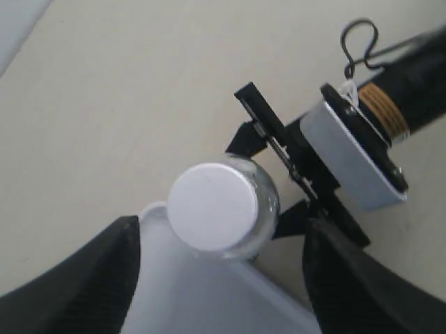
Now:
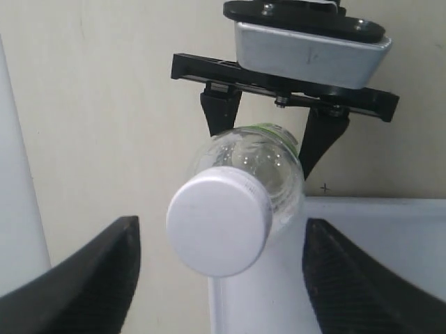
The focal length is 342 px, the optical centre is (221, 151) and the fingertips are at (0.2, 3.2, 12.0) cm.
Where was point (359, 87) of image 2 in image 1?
[356, 211]
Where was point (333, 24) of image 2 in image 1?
[380, 155]
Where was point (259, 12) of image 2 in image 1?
[343, 108]
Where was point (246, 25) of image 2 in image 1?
[329, 107]
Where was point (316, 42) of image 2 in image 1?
[362, 156]
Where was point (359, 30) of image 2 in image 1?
[394, 174]
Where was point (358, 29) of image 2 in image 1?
[394, 173]
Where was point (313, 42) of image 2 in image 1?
[360, 154]
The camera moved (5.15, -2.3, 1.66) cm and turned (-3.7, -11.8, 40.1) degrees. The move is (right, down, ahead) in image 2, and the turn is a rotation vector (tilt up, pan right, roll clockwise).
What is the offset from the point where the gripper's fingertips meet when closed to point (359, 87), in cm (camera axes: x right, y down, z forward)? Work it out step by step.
Same point in image 1: (356, 211)
Lens distortion: small
Without the rotation = (356, 211) rotated by (3.7, 11.8, -40.1) degrees = (441, 58)
Shift in x = 441 - 359 = 82 px
Pixels from centre = 441 - 221 = 220 px
Depth = (focal length · move right - pixels from centre · move ahead) / shift = (342 · 5.15 - 220 · 1.66) / 82 = (1761.3 - 365.2) / 82 = 1396.1 / 82 = 17.0 cm
Right of the camera = (x - centre x) · depth / focal length = (359 - 221) · 17.0 / 342 = 6.9 cm
Down from the camera = (y - centre y) · depth / focal length = (87 - 151) · 17.0 / 342 = -3.2 cm
Offset = (right, down, depth) - fingertips = (6.9, -3.2, 17.0) - (0.2, 3.2, 12.0) = (6.7, -6.4, 5.0) cm
Between the fingers? no
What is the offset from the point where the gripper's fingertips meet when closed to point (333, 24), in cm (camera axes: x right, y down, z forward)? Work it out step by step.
Same point in image 1: (380, 155)
Lens distortion: small
Without the rotation = (380, 155) rotated by (3.7, 11.8, -40.1) degrees = (423, -9)
Shift in x = 423 - 333 = 90 px
Pixels from centre = 423 - 221 = 202 px
Depth = (focal length · move right - pixels from centre · move ahead) / shift = (342 · 5.15 - 202 · 1.66) / 90 = (1761.3 - 335.32) / 90 = 1425.98 / 90 = 15.8 cm
Right of the camera = (x - centre x) · depth / focal length = (333 - 221) · 15.8 / 342 = 5.2 cm
Down from the camera = (y - centre y) · depth / focal length = (24 - 151) · 15.8 / 342 = -5.9 cm
Offset = (right, down, depth) - fingertips = (5.2, -5.9, 15.8) - (0.2, 3.2, 12.0) = (5.0, -9.1, 3.8) cm
Between the fingers? no
